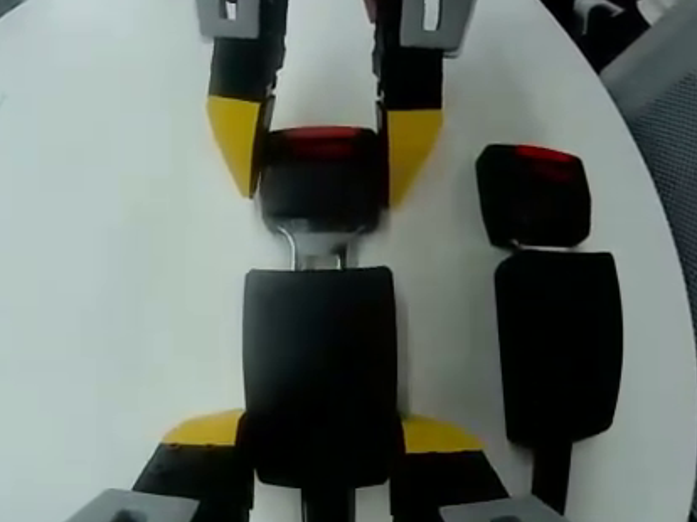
1. Can you estimate how far the spot at pixel (601, 152) is from the spot at pixel (187, 191) in cm? A rough figure will do.
Around 24 centimeters.
2. How far does the spot at pixel (187, 191) lie from the point of view of this shot in cm? A rough figure will do.
16 centimeters or so.
3. Range to the spot at pixel (142, 5) in cm? A rough figure will do.
23 centimeters or so.
4. How far off is the spot at pixel (281, 292) from whoever took this picture in cm? A rough figure will do.
11 centimeters from the camera.
